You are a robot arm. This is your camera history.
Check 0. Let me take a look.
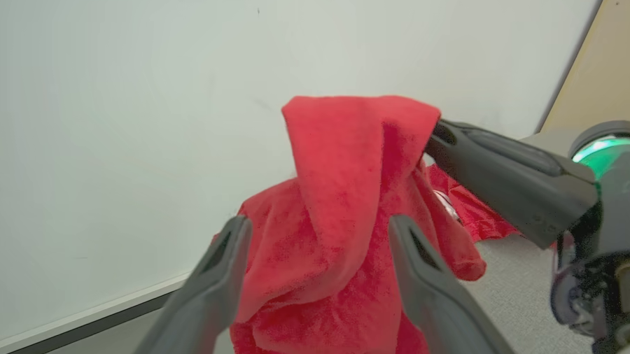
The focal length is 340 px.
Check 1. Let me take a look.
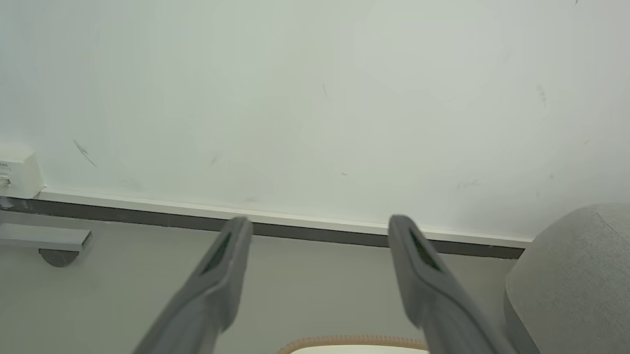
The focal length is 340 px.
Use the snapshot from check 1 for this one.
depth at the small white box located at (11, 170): 668 millimeters.
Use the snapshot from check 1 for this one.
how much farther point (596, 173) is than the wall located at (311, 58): 159 millimeters.
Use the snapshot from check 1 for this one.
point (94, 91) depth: 645 millimeters.
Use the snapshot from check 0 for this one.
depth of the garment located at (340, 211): 112 millimeters.
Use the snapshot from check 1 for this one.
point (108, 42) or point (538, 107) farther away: Point (538, 107).
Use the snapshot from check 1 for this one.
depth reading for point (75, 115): 667 millimeters.
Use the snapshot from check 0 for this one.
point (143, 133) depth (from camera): 560 millimeters.
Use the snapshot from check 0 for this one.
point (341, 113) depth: 129 millimeters.
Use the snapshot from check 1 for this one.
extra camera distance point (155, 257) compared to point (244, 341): 128 millimeters.
